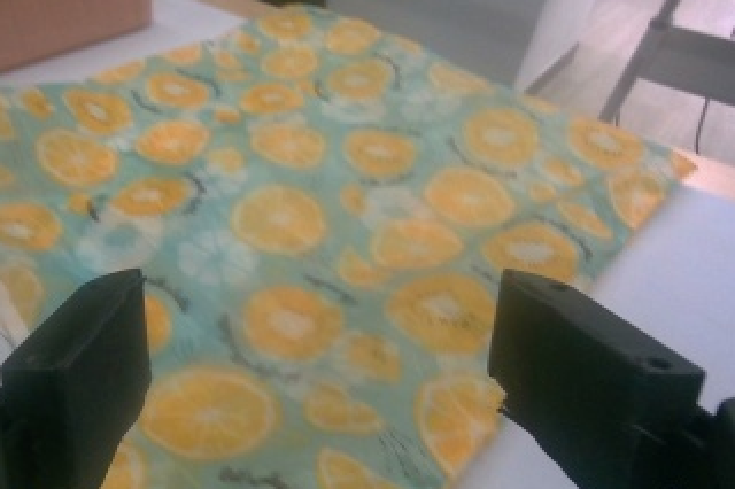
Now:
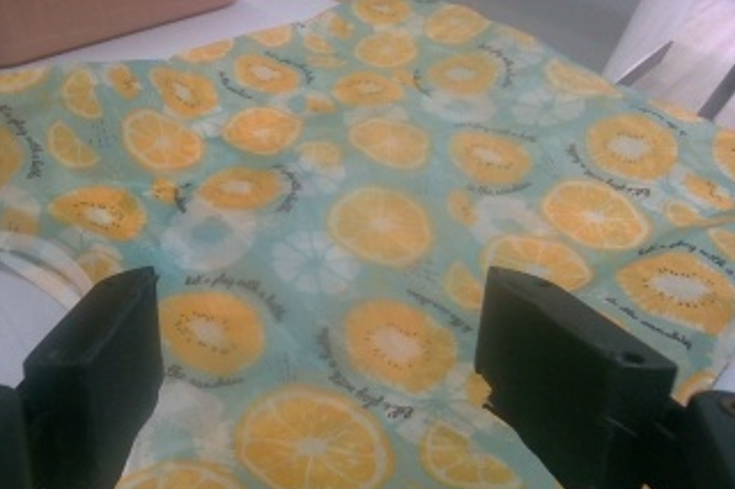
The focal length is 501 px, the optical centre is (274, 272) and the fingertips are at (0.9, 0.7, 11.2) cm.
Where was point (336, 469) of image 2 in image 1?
[228, 430]
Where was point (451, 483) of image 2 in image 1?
[325, 428]
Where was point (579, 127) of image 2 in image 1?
[457, 122]
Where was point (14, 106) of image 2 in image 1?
out of view
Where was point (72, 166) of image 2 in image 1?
out of view
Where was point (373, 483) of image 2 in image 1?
[259, 436]
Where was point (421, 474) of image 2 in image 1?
[302, 424]
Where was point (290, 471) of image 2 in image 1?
[187, 436]
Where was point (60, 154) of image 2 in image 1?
out of view
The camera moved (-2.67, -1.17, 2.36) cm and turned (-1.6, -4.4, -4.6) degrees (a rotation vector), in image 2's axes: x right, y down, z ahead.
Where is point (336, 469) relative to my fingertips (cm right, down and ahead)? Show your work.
In image 1: (228, 430)
Lens distortion: small
With the camera's turn undone = (228, 430) rotated by (1.6, 4.4, 4.6) degrees = (255, 411)
Shift in x = 255 - 336 = -81 px
Pixels from centre = 255 - 274 = -19 px
Depth = (focal length · move right - pixels from centre · move ahead) / shift = (501 · (-2.67) - (-19) · 2.36) / (-81) = (-1337.67 - (-44.84)) / (-81) = -1292.83 / (-81) = 16.0 cm
Right of the camera = (x - centre x) · depth / focal length = (336 - 274) · 16.0 / 501 = 2.0 cm
Down from the camera = (y - centre y) · depth / focal length = (469 - 272) · 16.0 / 501 = 6.3 cm
Offset = (right, down, depth) - fingertips = (2.0, 6.3, 16.0) - (0.9, 0.7, 11.2) = (1.1, 5.6, 4.8) cm
If I closed now, would that point be between the fingertips? no
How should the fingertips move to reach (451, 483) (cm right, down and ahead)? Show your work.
In image 1: (325, 428)
Lens distortion: small
With the camera's turn undone = (325, 428) rotated by (1.6, 4.4, 4.6) degrees = (351, 419)
Shift in x = 351 - 451 = -100 px
Pixels from centre = 351 - 274 = 77 px
Depth = (focal length · move right - pixels from centre · move ahead) / shift = (501 · (-2.67) - 77 · 2.36) / (-100) = (-1337.67 - 181.72) / (-100) = -1519.39 / (-100) = 15.2 cm
Right of the camera = (x - centre x) · depth / focal length = (451 - 274) · 15.2 / 501 = 5.4 cm
Down from the camera = (y - centre y) · depth / focal length = (483 - 272) · 15.2 / 501 = 6.4 cm
Offset = (right, down, depth) - fingertips = (5.4, 6.4, 15.2) - (0.9, 0.7, 11.2) = (4.5, 5.7, 4.0) cm
If I closed now, would that point be between the fingertips? no
